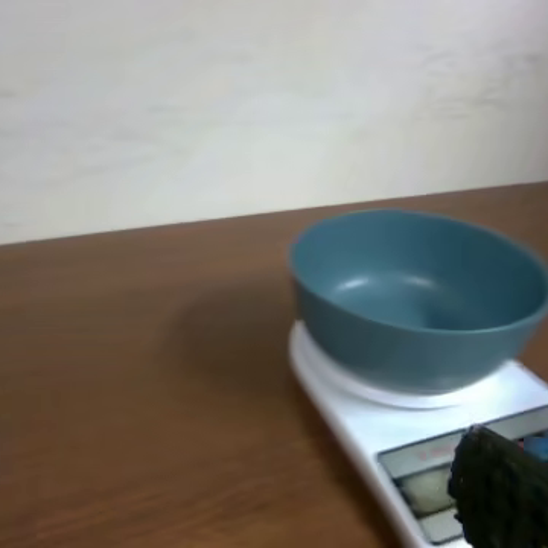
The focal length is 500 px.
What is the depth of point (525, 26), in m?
0.661
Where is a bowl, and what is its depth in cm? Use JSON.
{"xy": [425, 296], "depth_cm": 39.8}
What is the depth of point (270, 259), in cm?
55.6
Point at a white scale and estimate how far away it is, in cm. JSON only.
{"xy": [399, 431], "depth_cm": 30.3}
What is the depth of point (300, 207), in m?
0.690
